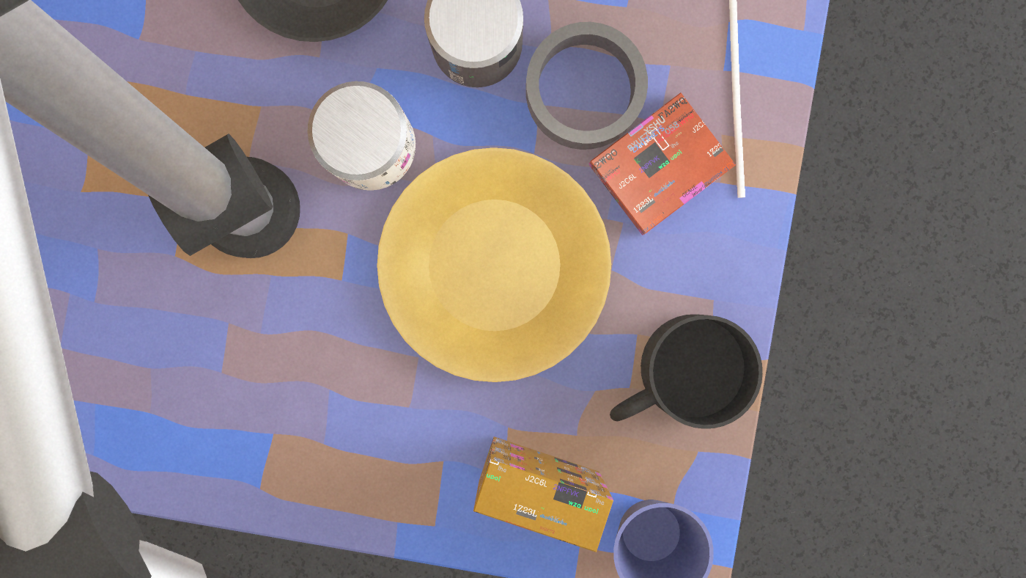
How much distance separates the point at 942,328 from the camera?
1.868 meters

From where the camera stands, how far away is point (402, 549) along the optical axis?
3.965 feet

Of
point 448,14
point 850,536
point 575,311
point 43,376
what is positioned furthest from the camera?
point 850,536

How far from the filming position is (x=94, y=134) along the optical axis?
79.2cm

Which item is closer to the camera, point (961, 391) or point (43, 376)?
point (43, 376)

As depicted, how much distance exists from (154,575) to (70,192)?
0.571m

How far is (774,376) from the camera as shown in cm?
186.7

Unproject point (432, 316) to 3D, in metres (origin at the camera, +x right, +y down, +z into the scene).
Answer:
(-0.066, 0.022, 1.201)

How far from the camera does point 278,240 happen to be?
1177mm

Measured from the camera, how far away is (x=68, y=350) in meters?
1.210

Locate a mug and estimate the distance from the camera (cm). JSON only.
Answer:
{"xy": [698, 372], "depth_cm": 120.5}

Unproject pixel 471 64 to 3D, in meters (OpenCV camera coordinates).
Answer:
(-0.031, -0.167, 1.103)

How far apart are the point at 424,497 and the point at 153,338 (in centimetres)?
25.7

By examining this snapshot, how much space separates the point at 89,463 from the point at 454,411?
11.82 inches

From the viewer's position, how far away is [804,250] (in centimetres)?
186.8

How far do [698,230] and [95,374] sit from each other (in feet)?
1.659

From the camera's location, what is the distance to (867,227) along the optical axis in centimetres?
186.9

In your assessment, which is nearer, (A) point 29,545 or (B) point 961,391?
(A) point 29,545
